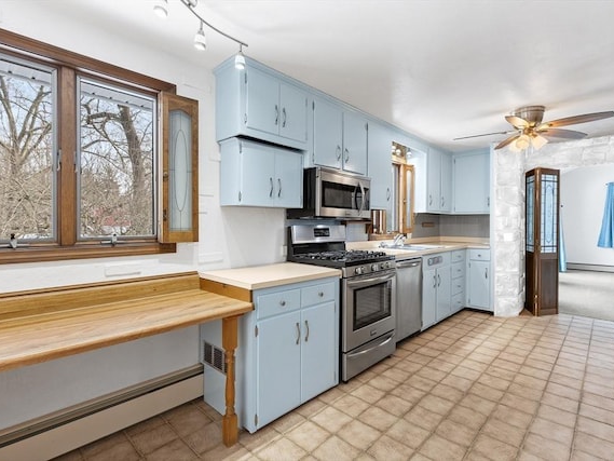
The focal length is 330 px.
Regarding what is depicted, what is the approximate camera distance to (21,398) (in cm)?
182

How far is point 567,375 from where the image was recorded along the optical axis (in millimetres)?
2765

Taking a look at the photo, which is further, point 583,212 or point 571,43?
point 583,212

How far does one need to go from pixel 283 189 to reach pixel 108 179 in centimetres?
120

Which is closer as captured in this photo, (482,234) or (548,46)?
(548,46)

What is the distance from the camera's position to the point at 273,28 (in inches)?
79.3

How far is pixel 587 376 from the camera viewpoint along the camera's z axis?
2740mm

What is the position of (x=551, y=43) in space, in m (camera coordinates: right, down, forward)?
(1.58, -1.20, 2.10)

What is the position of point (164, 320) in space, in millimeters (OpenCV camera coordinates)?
(-724, 457, 1722)

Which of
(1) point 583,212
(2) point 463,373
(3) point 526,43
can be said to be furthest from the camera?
(1) point 583,212

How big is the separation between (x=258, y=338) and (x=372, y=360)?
1324mm

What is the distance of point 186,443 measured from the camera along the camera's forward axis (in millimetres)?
2006

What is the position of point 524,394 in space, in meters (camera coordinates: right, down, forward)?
(1.65, 1.24, 2.47)

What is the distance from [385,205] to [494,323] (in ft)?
7.04

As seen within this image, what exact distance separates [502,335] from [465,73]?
291cm

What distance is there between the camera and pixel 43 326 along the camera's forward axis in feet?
5.38

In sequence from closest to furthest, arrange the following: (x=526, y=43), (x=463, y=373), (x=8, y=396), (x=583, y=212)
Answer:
(x=8, y=396) → (x=526, y=43) → (x=463, y=373) → (x=583, y=212)

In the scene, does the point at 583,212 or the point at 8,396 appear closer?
the point at 8,396

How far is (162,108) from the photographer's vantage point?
7.49ft

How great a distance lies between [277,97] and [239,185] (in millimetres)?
761

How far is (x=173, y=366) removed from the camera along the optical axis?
240 centimetres

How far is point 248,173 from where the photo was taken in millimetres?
2474

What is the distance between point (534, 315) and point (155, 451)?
188 inches
